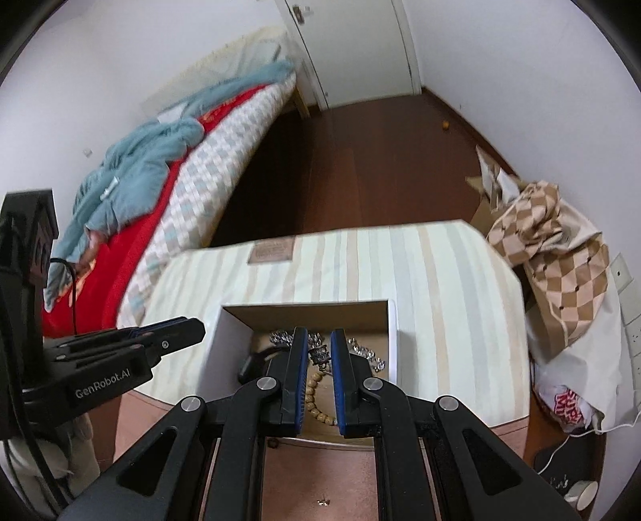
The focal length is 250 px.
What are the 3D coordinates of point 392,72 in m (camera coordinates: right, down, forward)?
(0.615, -1.682, 1.509)

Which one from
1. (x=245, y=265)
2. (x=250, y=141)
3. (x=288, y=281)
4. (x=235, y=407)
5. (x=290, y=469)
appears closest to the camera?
(x=235, y=407)

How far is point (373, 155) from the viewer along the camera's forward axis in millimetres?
1222

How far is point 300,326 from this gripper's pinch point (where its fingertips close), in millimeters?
140

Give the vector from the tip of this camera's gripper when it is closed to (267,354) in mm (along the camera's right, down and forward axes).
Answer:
(-60, 58, 141)

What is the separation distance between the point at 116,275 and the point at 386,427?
1.922 ft

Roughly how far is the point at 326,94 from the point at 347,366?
7.536ft

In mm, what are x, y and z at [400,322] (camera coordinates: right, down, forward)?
(88, 55, 255)

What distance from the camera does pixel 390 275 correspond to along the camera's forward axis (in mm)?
289

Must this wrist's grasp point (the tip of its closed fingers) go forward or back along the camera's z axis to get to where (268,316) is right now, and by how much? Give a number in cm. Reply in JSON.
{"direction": "forward", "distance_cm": 12.9}

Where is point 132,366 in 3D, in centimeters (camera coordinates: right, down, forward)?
(-9.0, 4.5, 8.7)

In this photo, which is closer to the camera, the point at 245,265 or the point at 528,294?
the point at 245,265

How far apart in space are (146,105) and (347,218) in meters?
2.376

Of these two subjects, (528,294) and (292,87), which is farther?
(292,87)

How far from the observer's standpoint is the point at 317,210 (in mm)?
1093

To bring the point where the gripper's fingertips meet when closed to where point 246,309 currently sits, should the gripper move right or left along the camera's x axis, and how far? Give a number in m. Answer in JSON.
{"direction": "left", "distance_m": 0.077}

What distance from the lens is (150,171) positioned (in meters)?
0.573

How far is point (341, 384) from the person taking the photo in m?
0.078

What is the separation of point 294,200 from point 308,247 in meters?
0.885

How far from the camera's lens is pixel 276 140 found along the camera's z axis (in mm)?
1713

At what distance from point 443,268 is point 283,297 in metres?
0.205

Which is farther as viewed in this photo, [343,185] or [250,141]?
[343,185]

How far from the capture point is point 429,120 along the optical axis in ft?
4.299

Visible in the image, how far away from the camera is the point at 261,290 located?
338mm

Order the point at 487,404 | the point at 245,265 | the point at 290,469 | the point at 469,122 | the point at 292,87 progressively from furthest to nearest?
the point at 292,87
the point at 469,122
the point at 245,265
the point at 290,469
the point at 487,404

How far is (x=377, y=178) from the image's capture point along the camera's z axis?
43.31 inches

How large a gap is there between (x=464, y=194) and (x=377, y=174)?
0.435 m
